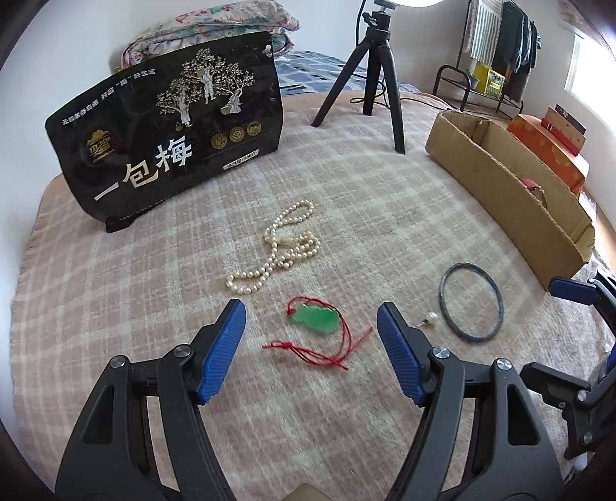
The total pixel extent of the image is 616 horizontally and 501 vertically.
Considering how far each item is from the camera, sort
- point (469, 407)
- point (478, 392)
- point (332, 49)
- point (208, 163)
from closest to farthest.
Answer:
point (478, 392)
point (469, 407)
point (208, 163)
point (332, 49)

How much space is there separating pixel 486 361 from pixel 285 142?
0.322m

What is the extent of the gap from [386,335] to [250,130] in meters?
0.230

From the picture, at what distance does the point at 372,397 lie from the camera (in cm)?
11.8

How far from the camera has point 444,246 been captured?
0.190 metres

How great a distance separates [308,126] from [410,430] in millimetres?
368

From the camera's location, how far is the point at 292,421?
109mm

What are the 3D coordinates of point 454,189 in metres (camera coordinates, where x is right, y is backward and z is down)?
(0.177, -0.244, -0.065)

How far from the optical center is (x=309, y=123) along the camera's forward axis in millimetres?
332

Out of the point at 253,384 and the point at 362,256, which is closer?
the point at 253,384

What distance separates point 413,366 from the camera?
6.8 centimetres

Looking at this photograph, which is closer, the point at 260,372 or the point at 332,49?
the point at 260,372

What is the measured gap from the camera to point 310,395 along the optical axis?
119 mm

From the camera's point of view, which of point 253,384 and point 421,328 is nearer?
point 253,384

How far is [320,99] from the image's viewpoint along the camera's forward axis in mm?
404

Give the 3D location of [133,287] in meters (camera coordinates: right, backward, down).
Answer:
(-0.144, -0.153, 0.037)

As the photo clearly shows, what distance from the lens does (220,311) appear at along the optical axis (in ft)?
0.491

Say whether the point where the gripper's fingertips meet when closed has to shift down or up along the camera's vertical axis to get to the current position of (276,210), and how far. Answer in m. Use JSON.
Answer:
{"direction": "up", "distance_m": 0.063}

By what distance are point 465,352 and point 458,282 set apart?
60 millimetres

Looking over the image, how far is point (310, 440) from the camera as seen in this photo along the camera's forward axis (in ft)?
0.333

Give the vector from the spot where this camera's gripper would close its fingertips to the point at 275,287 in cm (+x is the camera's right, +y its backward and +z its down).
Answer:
(-2.4, -3.4, -0.4)

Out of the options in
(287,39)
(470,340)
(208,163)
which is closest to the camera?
(470,340)

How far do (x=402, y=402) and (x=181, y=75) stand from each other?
0.995 feet

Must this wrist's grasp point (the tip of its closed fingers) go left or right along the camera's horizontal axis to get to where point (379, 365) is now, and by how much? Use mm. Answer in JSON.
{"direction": "right", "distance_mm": 45}

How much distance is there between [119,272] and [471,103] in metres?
2.997

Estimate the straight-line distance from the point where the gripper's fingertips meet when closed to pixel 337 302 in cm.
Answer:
3.5

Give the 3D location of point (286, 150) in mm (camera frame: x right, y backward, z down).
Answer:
(-28, -277, -114)
